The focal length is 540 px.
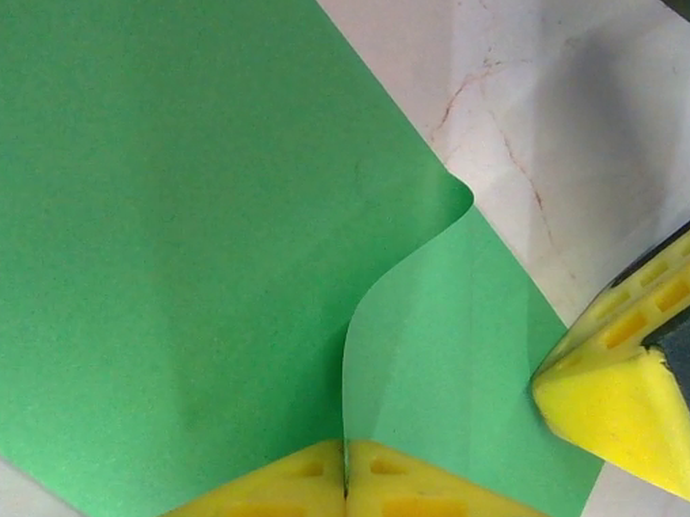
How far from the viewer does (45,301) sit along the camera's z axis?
86 millimetres

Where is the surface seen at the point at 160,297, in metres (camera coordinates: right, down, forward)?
(-0.033, 0.007, 0.094)

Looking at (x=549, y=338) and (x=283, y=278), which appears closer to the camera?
(x=283, y=278)

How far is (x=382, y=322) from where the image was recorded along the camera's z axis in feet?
0.341

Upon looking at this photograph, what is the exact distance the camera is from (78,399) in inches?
3.44

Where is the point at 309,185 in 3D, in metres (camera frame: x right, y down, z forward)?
(-0.007, -0.015, 0.108)

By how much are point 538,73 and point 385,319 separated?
8.2cm

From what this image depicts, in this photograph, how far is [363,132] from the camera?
0.115 m

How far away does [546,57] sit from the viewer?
142mm

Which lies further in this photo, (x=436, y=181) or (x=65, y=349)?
(x=436, y=181)

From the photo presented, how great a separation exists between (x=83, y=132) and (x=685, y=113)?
174 millimetres

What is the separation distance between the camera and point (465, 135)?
12.8 centimetres

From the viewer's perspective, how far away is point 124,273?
0.300 ft

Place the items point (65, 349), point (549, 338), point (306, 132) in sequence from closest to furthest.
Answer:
point (65, 349) < point (306, 132) < point (549, 338)

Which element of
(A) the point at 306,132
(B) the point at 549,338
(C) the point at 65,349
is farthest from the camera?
(B) the point at 549,338

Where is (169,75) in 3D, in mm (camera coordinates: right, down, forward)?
(-32, -33, 97)

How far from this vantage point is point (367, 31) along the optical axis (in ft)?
0.383

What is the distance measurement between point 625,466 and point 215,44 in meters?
0.121

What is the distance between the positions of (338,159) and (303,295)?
0.029 m

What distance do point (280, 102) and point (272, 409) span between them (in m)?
0.060

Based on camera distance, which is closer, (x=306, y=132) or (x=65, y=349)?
(x=65, y=349)

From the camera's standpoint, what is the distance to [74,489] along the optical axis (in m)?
0.086

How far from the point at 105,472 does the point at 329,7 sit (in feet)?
0.326
